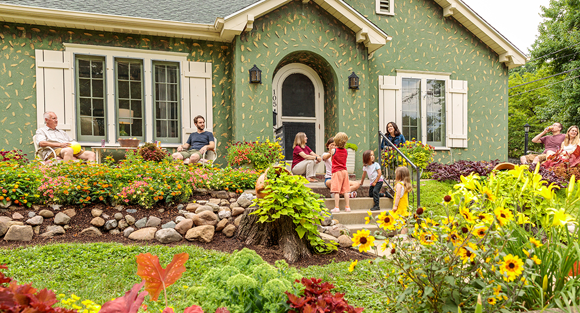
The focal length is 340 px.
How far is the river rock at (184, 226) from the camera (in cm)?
385.7
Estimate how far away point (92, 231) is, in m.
3.787
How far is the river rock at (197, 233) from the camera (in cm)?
378.5
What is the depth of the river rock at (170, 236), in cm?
372.1
